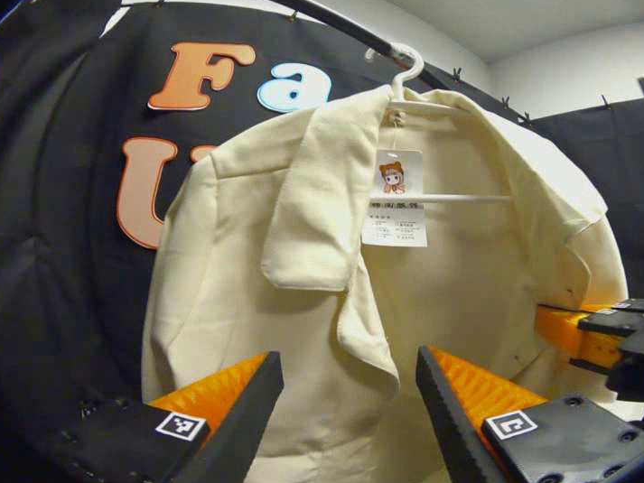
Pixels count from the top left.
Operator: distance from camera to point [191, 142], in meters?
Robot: 0.656 m.
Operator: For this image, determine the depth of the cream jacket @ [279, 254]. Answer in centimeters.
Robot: 20.0 cm.
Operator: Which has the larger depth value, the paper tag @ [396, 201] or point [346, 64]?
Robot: Point [346, 64].
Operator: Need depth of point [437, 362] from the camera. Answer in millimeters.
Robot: 123 mm.
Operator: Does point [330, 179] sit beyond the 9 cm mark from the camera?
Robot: Yep.
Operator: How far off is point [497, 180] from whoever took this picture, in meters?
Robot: 0.215 m.
